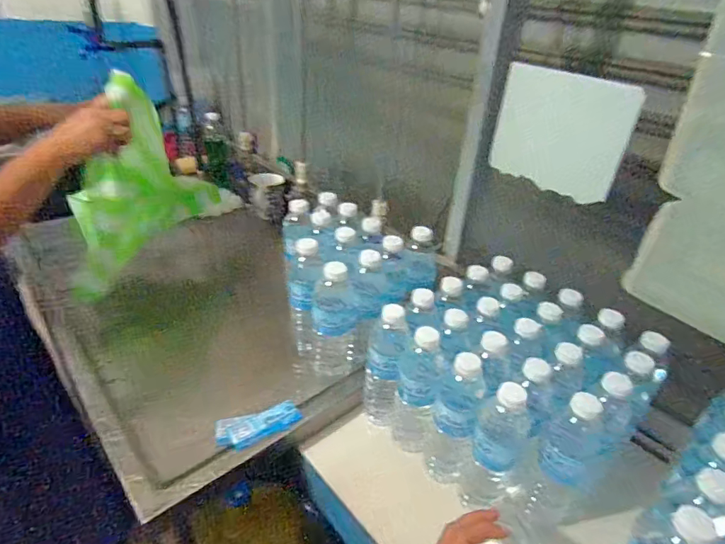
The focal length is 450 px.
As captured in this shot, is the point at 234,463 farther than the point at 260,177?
No

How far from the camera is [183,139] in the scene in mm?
1393

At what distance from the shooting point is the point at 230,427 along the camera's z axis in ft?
2.071

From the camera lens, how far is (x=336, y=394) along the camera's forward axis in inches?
27.88

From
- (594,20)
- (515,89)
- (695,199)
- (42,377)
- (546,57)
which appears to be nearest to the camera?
(695,199)

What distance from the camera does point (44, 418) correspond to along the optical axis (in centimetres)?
102.5

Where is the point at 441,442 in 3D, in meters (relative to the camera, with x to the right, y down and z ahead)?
(0.113, 0.243, 0.637)

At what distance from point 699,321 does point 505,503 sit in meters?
0.363

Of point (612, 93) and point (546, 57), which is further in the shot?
point (546, 57)

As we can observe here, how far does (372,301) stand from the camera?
0.683 meters

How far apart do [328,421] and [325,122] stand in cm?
92.8

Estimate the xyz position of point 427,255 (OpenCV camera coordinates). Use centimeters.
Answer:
(11.1, -2.8, 76.1)

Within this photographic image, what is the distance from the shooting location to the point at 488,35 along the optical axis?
2.217 feet

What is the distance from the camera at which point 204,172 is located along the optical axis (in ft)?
4.615

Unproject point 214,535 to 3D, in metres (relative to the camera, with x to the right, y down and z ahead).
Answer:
(-0.313, 0.561, 0.959)

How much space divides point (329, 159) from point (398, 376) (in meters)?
0.878

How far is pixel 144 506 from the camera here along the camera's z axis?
52.8cm

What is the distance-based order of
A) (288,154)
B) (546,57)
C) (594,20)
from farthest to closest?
1. (288,154)
2. (546,57)
3. (594,20)

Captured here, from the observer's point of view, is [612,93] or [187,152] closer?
[612,93]

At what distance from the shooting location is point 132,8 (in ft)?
5.265

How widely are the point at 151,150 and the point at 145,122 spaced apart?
1.97 inches

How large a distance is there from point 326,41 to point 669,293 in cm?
106.8

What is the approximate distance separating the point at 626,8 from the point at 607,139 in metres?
0.344
